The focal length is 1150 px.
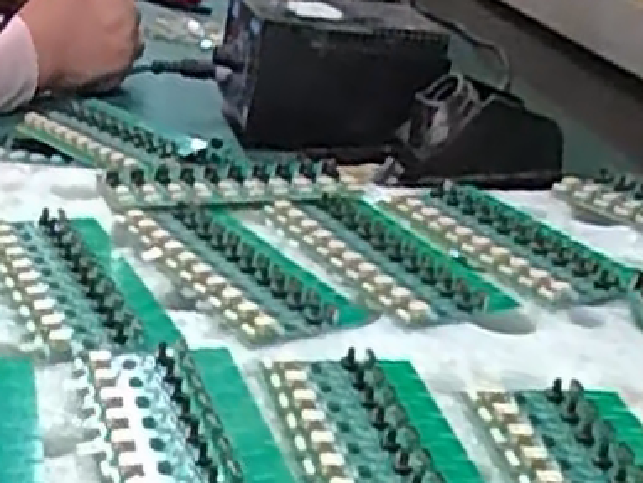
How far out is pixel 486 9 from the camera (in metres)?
1.355

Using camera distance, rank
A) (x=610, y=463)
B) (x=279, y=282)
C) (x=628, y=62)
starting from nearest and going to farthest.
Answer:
(x=610, y=463) → (x=279, y=282) → (x=628, y=62)

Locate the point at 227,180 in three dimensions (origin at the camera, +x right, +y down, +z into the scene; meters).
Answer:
(-0.052, -0.034, 0.638)

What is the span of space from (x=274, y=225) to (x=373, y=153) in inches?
7.53

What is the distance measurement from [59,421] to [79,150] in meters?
0.350

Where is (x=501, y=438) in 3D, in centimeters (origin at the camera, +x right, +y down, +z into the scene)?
(6.4, 7.0, 42.0)

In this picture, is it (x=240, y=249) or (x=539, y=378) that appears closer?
(x=539, y=378)

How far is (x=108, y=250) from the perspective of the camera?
551 millimetres

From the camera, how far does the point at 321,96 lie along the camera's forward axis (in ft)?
2.637

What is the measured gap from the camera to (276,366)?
452 millimetres

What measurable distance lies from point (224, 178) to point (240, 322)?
16.9cm

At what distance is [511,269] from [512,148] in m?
0.191

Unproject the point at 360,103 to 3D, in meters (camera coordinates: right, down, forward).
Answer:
(0.026, -0.094, 0.789)

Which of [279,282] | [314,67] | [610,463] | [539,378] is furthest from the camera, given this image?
[314,67]

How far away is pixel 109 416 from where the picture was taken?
40.7 cm

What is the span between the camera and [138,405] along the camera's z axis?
1.362 feet

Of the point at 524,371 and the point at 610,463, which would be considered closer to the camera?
the point at 610,463

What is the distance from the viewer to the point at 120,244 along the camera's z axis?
55.9 cm

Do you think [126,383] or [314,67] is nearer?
[126,383]

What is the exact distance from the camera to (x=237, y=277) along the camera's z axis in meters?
0.532

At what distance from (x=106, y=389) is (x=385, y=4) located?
1.811ft

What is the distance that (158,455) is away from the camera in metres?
0.388

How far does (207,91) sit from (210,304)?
39.8cm
